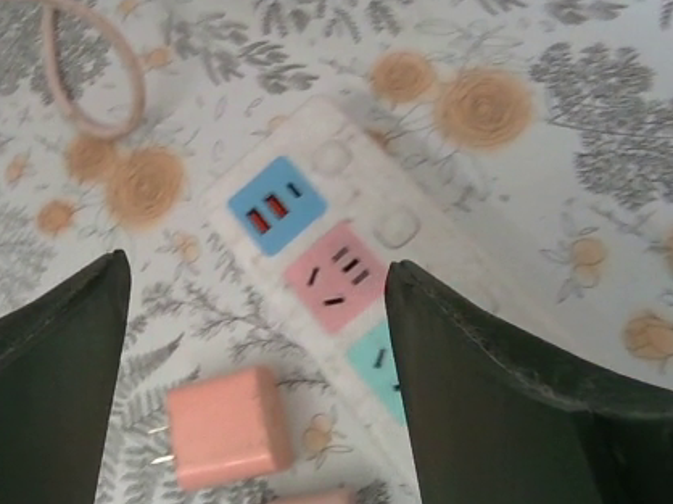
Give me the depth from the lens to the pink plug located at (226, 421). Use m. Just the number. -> 0.251
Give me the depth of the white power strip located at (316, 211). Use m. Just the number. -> 0.267
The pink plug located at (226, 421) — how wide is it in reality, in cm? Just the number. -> 4.7
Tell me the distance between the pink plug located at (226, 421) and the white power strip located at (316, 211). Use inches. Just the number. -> 3.6
